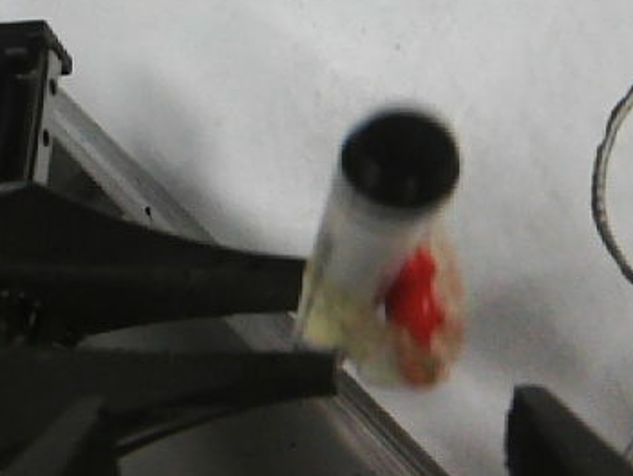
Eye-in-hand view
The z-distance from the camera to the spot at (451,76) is 23.2 centimeters.
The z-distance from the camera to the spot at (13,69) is 21.9 centimeters.
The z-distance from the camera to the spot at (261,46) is 27.9 centimeters.
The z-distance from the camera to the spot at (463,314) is 24.6 centimeters.
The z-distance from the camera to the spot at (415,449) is 26.9 centimeters.
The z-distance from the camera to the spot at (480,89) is 22.7 centimeters.
